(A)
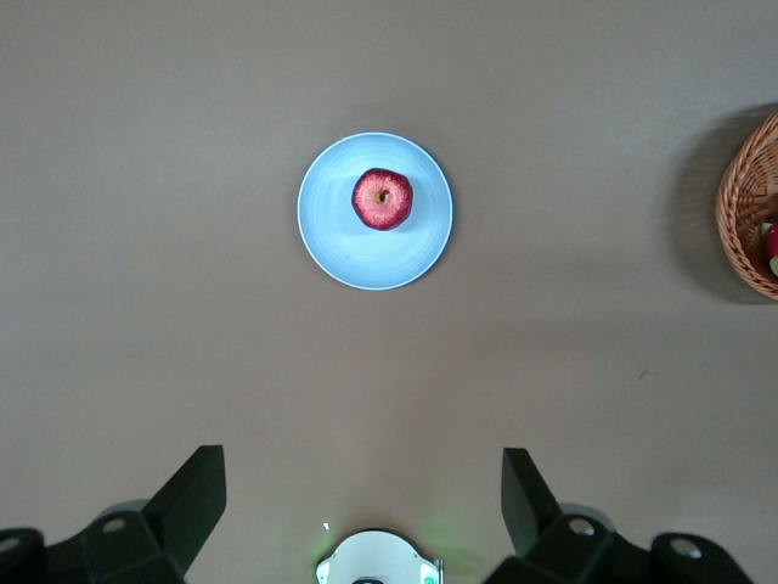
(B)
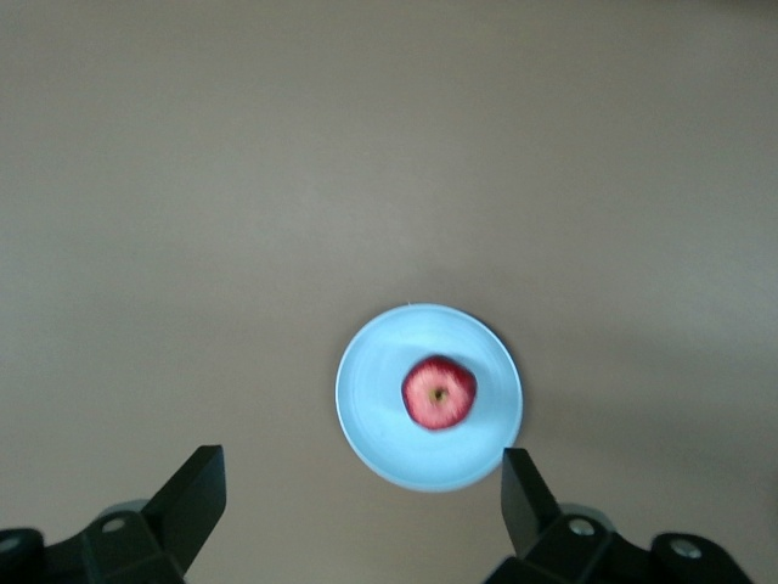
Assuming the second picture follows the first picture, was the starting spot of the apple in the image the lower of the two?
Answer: no
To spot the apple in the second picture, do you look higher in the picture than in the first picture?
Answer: no
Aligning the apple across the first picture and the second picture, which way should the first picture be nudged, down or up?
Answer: down
